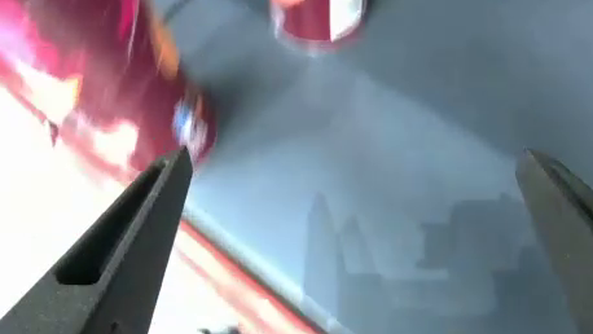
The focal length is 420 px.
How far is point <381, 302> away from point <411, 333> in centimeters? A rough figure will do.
2 cm

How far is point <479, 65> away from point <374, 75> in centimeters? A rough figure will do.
7 cm

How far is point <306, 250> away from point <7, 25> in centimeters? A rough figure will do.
16 cm

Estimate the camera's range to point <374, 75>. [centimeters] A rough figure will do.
27 cm

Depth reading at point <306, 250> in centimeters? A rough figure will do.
23 cm

